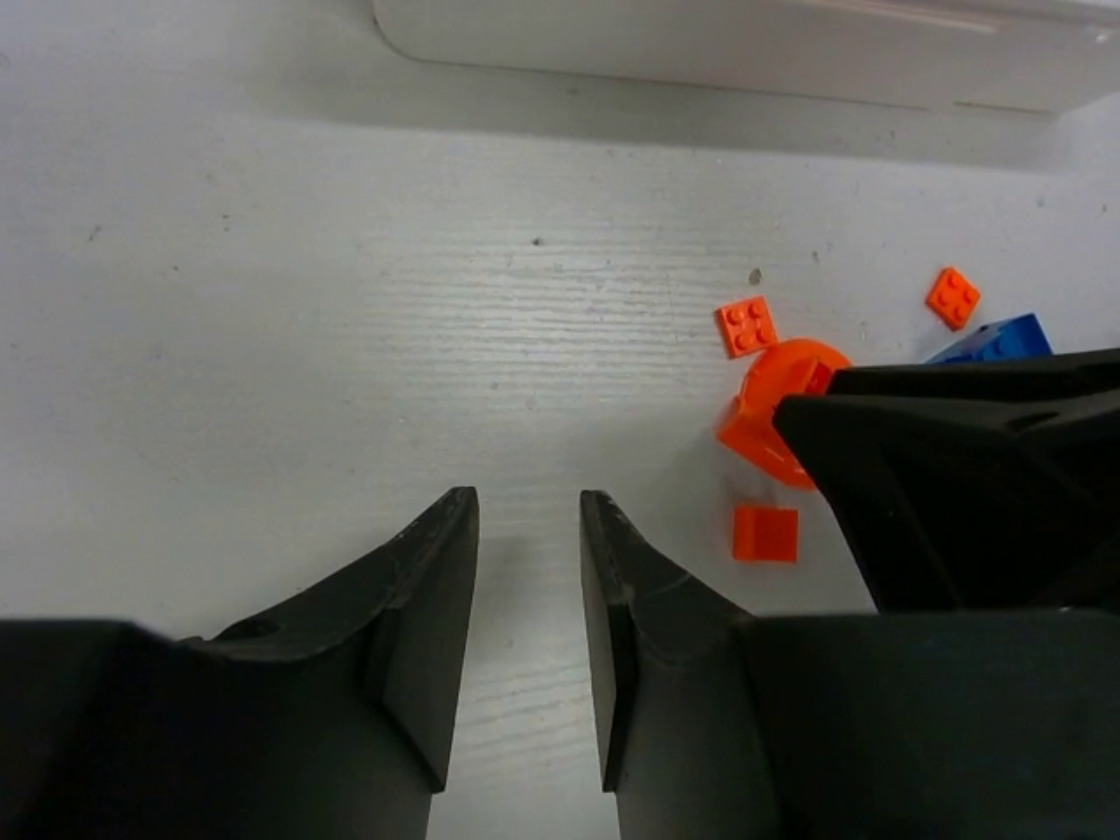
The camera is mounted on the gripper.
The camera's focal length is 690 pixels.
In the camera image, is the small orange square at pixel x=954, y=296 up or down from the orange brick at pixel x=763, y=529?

up

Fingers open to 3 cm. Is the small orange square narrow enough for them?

yes

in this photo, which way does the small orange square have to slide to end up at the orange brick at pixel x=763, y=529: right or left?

left

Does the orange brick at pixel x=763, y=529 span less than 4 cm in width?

yes

